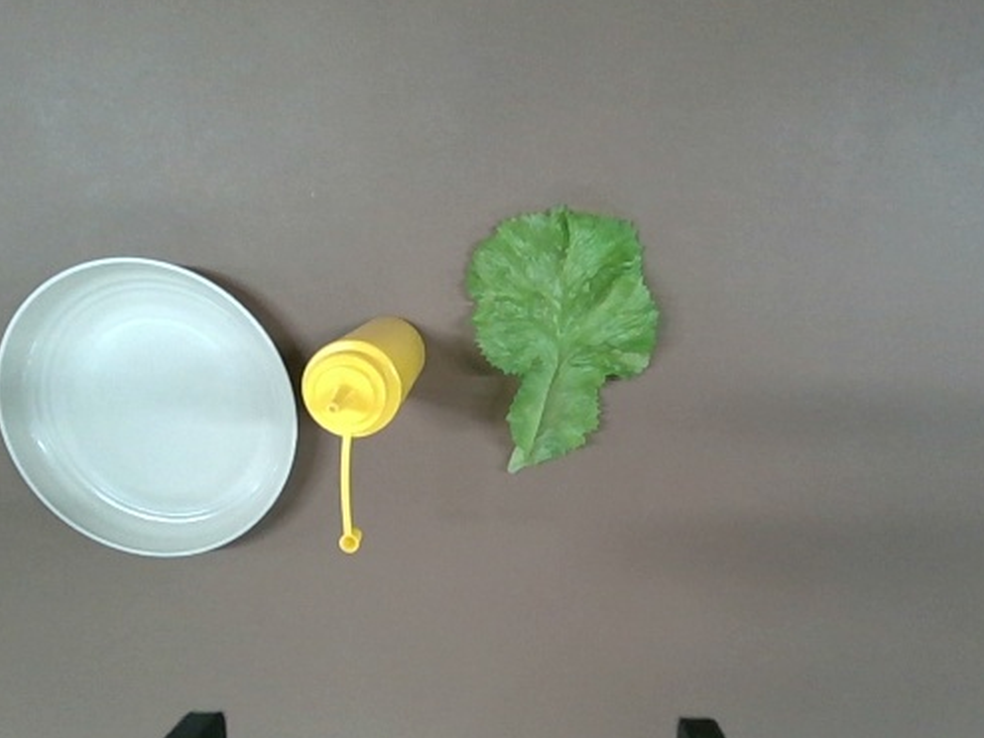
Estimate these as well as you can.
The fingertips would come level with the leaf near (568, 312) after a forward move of 33.1 cm.
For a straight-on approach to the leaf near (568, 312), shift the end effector 5.1 cm to the right and 11.2 cm up.
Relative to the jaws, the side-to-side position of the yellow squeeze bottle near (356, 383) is 5.8 cm to the left.
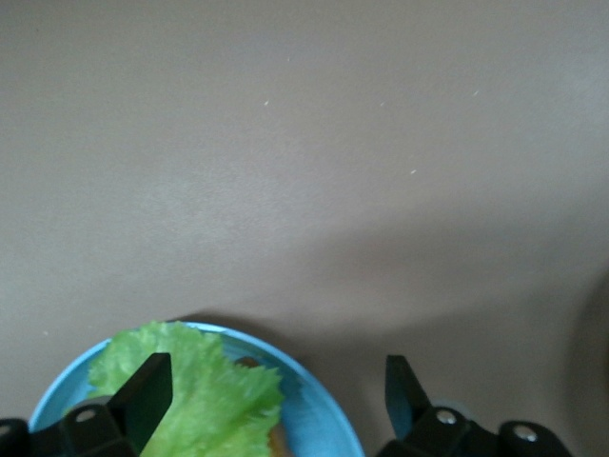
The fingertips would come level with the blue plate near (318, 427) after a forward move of 3.2 cm.
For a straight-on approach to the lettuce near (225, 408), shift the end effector 3.0 cm to the left and 3.1 cm down.
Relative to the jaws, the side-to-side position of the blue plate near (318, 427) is 1.7 cm to the right.
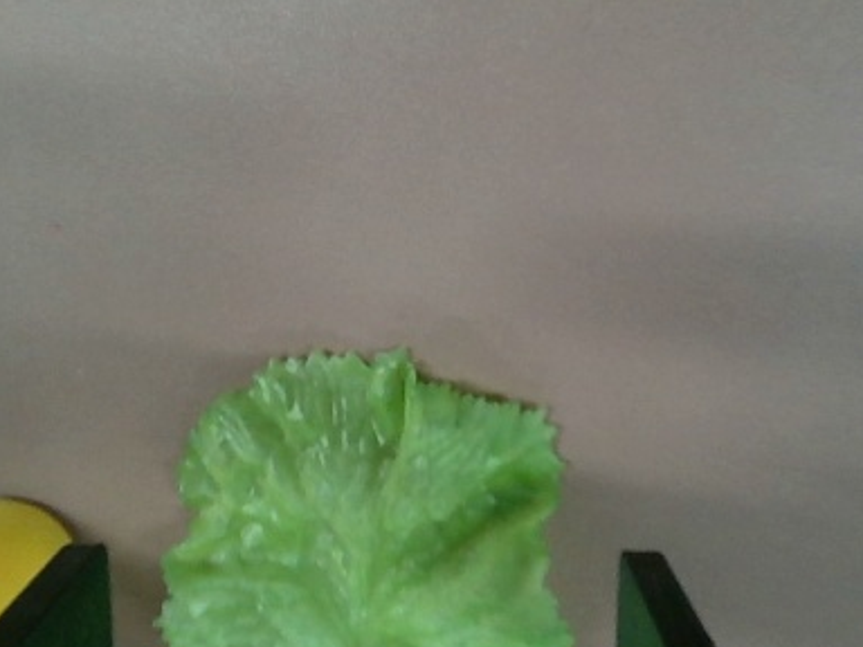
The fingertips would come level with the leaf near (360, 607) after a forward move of 7.6 cm.
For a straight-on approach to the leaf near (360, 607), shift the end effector 0.8 cm to the left and 4.9 cm down.
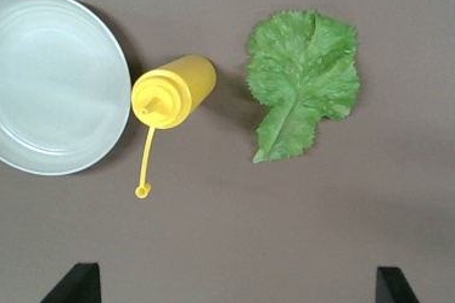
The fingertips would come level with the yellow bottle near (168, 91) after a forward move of 20.0 cm.
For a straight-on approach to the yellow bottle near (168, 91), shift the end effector 6.6 cm to the left and 4.7 cm up.
